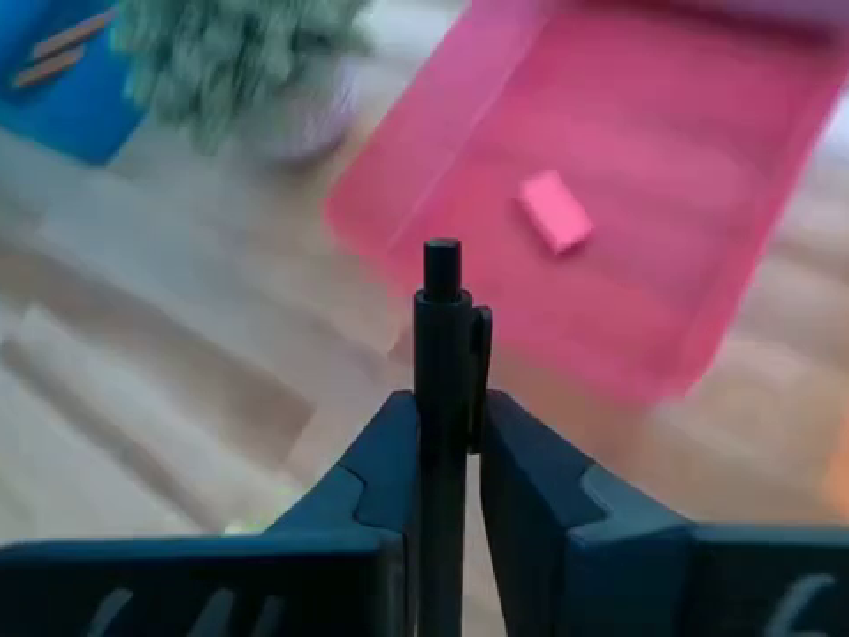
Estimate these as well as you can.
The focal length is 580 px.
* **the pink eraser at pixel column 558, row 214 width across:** 26 millimeters.
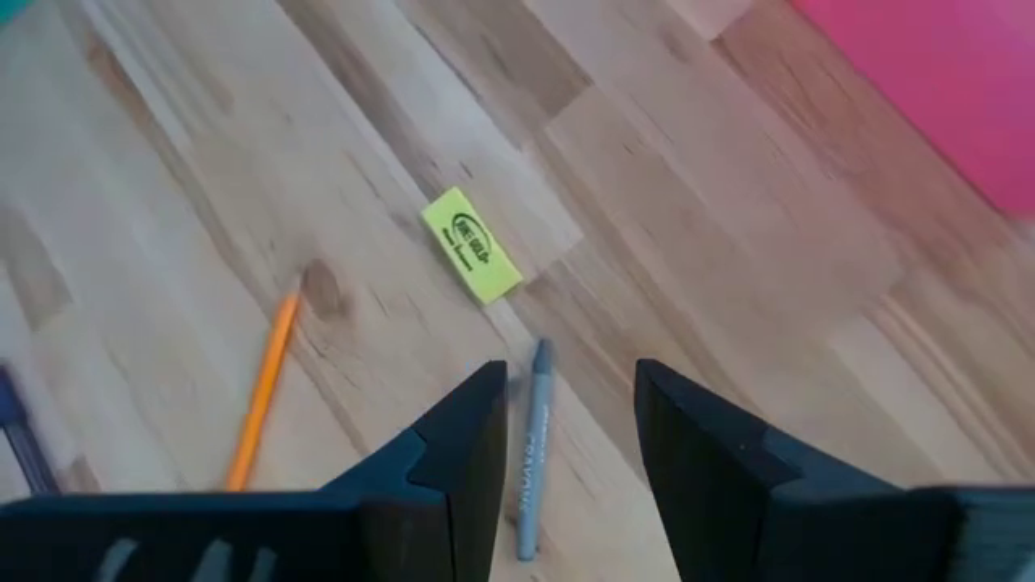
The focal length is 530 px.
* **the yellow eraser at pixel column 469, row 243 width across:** 20 millimeters.
